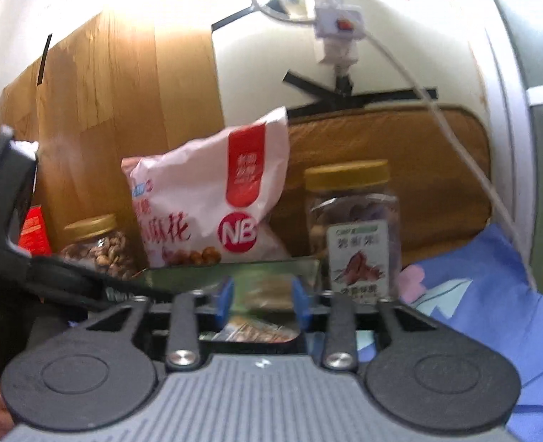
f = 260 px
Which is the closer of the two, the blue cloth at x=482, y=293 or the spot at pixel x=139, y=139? the blue cloth at x=482, y=293
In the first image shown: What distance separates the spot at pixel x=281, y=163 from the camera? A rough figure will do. 11 inches
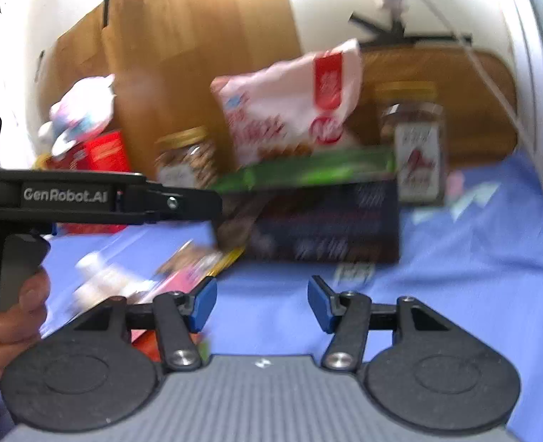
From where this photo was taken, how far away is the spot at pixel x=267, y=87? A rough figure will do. 14 inches
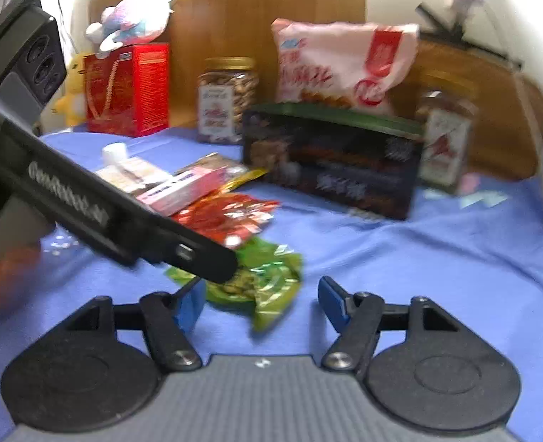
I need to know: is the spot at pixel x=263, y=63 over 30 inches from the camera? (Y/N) N
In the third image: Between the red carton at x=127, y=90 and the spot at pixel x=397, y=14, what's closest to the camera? the spot at pixel x=397, y=14
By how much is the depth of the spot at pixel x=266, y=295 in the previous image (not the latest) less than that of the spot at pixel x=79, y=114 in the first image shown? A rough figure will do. 5 inches
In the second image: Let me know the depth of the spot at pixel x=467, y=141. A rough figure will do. 13 inches
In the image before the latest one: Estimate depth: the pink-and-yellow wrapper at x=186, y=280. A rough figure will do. 9 inches
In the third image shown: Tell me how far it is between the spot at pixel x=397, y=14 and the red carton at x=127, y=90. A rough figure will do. 20 inches
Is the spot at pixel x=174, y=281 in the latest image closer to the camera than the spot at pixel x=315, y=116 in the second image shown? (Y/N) Y
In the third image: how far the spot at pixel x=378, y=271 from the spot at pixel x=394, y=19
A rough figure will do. 16 inches
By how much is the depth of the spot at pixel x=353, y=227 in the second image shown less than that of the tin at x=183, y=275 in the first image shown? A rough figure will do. 2 inches
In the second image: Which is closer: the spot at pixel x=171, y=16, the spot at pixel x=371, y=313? the spot at pixel x=371, y=313
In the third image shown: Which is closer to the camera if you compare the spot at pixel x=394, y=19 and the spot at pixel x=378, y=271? the spot at pixel x=378, y=271
